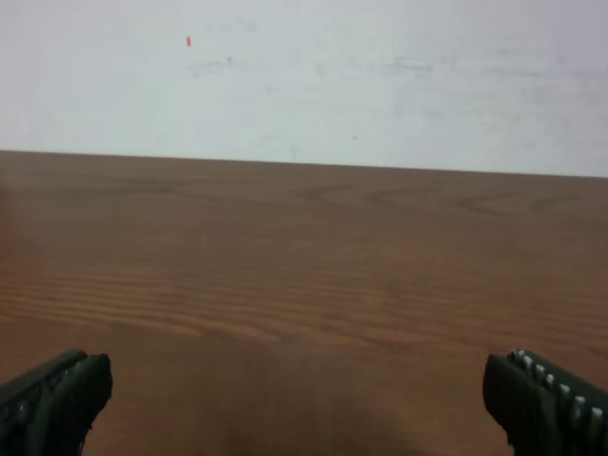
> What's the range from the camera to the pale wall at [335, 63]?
0.553 meters
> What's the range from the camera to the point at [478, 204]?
0.526 meters
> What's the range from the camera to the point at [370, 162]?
0.623 meters
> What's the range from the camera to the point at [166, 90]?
0.589 meters
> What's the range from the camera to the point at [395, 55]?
0.542 meters
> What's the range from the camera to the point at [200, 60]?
0.563 meters
